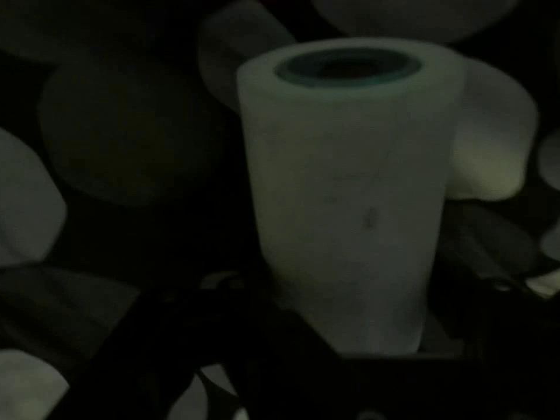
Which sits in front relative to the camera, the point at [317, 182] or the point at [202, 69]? point at [317, 182]
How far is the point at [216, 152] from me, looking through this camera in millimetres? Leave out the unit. 192
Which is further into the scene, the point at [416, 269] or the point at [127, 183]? point at [127, 183]
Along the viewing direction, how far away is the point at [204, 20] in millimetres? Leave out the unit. 163
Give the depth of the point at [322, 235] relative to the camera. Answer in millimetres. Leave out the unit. 121
